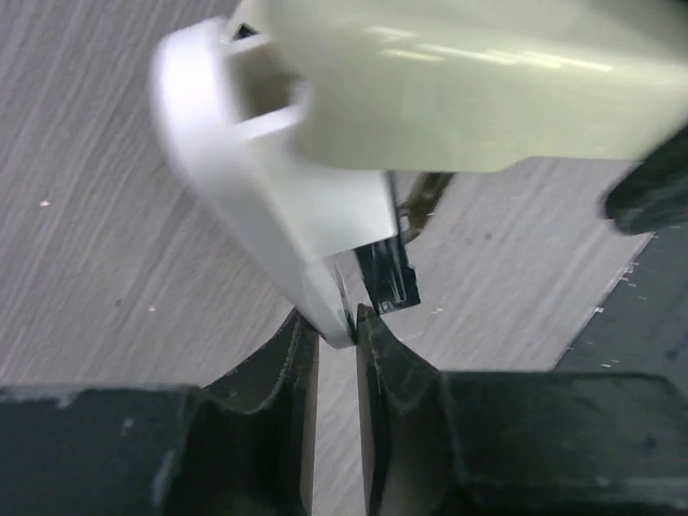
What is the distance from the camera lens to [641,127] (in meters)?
0.066

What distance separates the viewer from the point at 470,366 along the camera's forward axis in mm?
248

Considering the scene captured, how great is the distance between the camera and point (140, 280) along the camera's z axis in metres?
0.220

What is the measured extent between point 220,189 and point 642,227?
0.078 metres

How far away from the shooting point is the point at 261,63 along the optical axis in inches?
2.33

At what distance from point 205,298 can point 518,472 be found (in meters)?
0.214

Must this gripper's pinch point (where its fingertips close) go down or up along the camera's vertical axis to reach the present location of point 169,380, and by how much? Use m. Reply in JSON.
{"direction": "down", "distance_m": 0.048}

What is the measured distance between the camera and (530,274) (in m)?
0.239

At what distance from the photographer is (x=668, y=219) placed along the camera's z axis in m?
0.078

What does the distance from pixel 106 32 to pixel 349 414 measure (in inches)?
9.18

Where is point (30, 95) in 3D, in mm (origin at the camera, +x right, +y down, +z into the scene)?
(-148, -78, 197)

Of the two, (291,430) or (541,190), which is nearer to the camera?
(291,430)

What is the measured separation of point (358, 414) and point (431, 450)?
21.9 centimetres

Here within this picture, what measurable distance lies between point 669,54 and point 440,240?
0.556 ft

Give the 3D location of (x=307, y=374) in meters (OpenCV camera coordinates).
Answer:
(-0.008, 0.026, 0.094)

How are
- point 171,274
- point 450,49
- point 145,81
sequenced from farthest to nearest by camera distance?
point 171,274 → point 145,81 → point 450,49

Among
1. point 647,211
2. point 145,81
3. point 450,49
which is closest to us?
point 450,49

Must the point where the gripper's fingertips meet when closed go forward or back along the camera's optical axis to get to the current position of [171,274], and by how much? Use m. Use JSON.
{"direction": "forward", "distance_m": 0.071}

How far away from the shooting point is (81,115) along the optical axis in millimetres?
201

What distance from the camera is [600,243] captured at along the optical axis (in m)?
0.239

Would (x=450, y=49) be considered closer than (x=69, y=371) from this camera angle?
Yes

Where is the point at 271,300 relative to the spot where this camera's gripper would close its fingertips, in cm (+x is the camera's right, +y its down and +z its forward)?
(-3.6, 0.3, 7.9)

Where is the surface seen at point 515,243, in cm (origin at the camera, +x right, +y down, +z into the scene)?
(9.5, -0.9, 23.4)

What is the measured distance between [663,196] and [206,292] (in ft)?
0.660

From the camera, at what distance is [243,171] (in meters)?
0.060

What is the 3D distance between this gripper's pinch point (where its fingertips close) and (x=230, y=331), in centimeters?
10.2

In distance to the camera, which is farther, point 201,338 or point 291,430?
point 201,338
